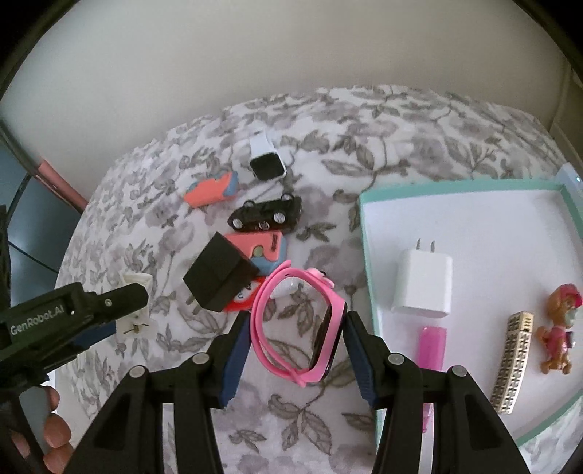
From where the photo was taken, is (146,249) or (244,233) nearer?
(244,233)

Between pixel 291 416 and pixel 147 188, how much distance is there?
435mm

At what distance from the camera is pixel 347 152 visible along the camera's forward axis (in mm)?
229

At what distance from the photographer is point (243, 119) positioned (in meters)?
0.341

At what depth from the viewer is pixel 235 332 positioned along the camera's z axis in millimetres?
96

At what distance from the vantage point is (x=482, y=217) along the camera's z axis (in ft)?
0.508

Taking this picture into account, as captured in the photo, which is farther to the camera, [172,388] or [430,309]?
[430,309]

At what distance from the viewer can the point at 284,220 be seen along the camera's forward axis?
18.5cm

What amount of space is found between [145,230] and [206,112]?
34.4 centimetres

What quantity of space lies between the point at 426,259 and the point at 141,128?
0.772 metres

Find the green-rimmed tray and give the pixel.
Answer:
(368, 263)

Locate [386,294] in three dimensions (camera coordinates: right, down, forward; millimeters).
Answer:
(69, 28, 159)

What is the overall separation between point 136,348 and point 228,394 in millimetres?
224

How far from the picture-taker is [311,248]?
19.7cm

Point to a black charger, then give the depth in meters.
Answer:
[219,277], 0.158 meters

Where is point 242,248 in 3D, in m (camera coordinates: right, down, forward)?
(-0.048, -0.008, 0.195)

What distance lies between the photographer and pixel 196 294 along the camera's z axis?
160mm

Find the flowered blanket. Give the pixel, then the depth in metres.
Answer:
[401,146], 0.213 metres

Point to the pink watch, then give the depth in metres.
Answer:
(297, 325), 0.173 metres

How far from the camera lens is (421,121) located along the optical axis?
0.227m
